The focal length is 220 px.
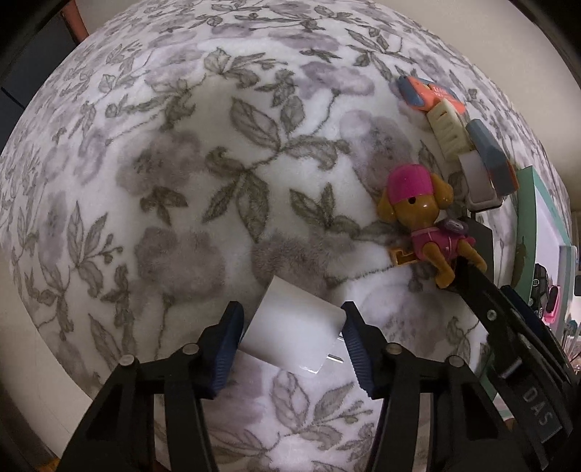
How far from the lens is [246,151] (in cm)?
13.4

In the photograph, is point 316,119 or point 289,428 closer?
point 289,428

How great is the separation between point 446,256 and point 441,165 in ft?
0.305

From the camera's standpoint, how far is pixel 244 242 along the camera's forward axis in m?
0.128

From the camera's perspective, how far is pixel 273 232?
0.425 ft

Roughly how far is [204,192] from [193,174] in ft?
0.054

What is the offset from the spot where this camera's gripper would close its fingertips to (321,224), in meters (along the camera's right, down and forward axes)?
(0.019, -0.050, 0.002)

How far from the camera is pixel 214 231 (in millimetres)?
127

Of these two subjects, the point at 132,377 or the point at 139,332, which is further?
the point at 139,332

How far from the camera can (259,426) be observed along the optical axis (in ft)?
0.375

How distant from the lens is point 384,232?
0.445 ft

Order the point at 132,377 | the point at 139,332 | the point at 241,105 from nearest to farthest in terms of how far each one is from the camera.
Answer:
the point at 132,377
the point at 139,332
the point at 241,105

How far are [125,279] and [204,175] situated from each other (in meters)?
0.088

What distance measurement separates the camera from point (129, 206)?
0.123 metres

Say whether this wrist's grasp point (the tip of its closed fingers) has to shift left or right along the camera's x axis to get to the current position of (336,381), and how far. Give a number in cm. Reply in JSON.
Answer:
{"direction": "right", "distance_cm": 3.0}

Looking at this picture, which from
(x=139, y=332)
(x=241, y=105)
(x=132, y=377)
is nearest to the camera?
(x=132, y=377)

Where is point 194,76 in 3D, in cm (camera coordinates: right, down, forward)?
(-8.3, -15.1, 13.8)

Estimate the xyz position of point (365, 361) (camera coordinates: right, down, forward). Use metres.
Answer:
(0.030, 0.044, 0.076)

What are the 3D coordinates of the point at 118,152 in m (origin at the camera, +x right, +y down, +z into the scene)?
(-0.136, -0.077, 0.126)

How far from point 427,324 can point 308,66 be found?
231 millimetres

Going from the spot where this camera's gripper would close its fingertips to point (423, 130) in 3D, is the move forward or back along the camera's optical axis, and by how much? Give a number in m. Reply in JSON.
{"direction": "forward", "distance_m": 0.019}

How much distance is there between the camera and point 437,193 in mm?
103

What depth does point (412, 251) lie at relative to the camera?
0.136m

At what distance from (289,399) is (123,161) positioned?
0.677ft

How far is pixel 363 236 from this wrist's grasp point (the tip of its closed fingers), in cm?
6.3

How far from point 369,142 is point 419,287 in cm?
10.9
